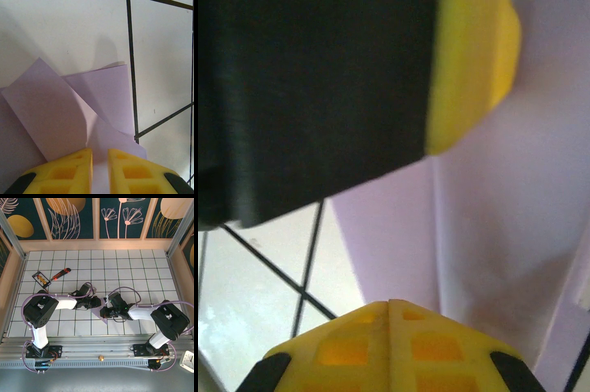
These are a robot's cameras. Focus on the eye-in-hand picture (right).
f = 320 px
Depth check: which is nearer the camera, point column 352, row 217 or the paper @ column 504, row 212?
the paper @ column 504, row 212
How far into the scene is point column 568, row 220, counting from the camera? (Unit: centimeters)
8.1 cm
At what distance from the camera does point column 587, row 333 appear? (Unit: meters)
0.079 m
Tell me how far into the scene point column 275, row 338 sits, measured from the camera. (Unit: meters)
0.159 m
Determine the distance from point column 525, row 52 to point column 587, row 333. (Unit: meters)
0.072 m
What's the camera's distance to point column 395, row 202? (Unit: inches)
4.4 in
